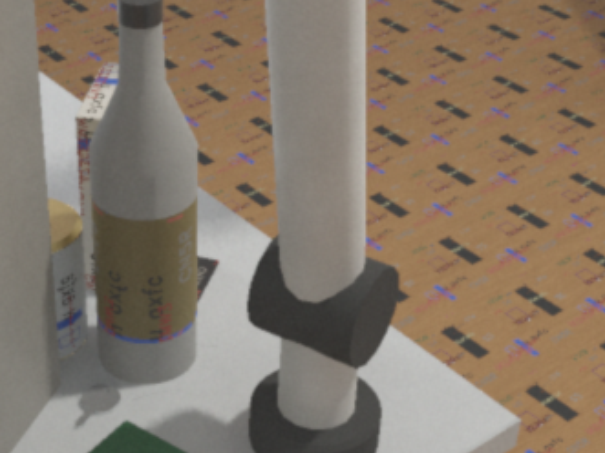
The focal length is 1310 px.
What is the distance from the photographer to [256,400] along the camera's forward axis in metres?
0.923

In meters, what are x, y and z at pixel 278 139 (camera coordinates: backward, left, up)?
(-0.763, 0.014, 0.050)

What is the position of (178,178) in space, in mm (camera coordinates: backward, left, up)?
(-889, 84, 33)

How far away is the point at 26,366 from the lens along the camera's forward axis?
90.8 cm

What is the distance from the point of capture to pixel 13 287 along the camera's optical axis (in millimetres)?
860

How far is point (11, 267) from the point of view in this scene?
85.0cm

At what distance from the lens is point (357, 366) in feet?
2.811

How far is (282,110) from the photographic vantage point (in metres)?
0.744

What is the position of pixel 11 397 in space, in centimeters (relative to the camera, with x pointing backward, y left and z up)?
(-89.6, 20.0, -11.8)

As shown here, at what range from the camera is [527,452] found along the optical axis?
6.375 ft

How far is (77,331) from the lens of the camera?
99.4 centimetres

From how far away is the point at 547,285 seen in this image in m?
2.275
